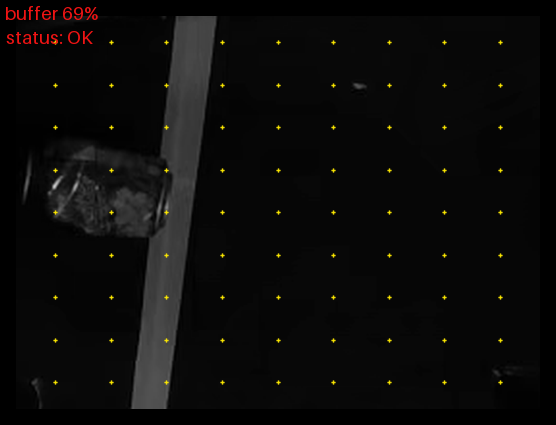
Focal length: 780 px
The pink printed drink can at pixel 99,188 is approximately 5.8 centimeters in width.
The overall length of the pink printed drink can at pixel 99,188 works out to 8.9 centimeters.
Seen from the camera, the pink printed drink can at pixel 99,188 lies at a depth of 49.3 centimeters.
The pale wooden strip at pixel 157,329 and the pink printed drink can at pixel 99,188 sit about 12.5 centimeters from each other.
